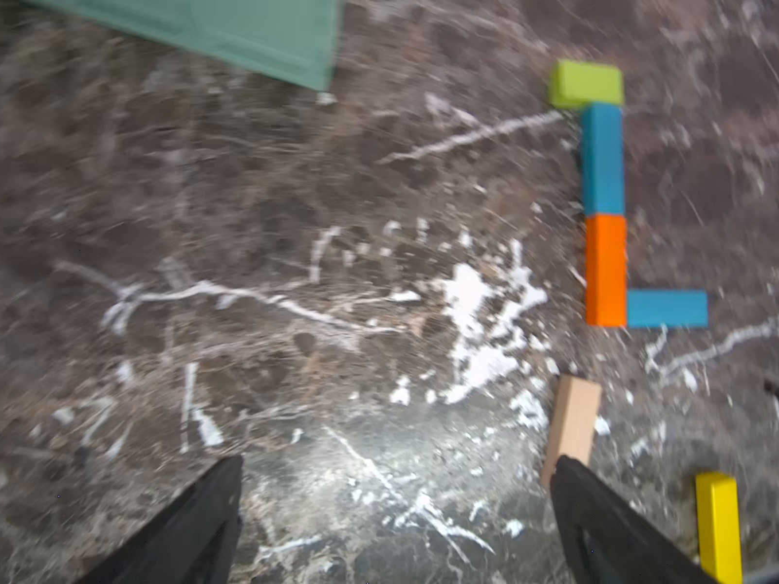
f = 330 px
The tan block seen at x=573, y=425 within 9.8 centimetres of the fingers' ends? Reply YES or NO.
NO.
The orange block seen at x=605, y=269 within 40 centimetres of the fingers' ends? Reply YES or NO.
YES.
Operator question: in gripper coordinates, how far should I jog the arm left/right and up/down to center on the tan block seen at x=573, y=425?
14.3 centimetres right, 12.3 centimetres down.
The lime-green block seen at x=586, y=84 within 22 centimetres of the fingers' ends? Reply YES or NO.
NO.
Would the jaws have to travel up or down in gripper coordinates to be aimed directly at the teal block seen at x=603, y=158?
Up.
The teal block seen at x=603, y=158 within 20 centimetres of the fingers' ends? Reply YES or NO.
NO.
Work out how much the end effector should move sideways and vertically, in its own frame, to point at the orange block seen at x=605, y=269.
17.7 centimetres right, 2.2 centimetres down.
